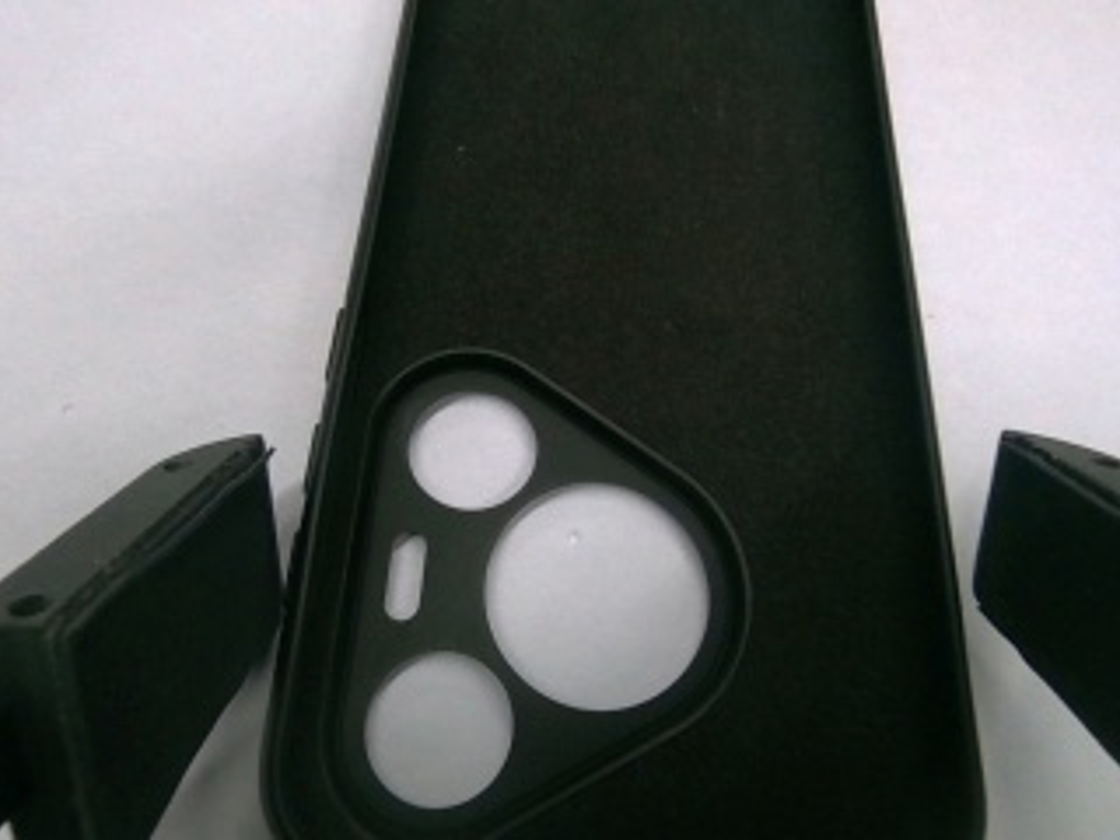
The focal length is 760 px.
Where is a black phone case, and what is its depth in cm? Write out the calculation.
Position in the image: (631, 236)
Edges: (323, 418), (929, 418)
Size in pixels = 929 - 323 = 606 px
True size ≈ 8.5 cm
Depth = focal length × true size / size in pixels = 760 × 8.5 / 606 = 10.7 cm
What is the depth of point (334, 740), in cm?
9.0
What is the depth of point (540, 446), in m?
0.105
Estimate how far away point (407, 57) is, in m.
0.125
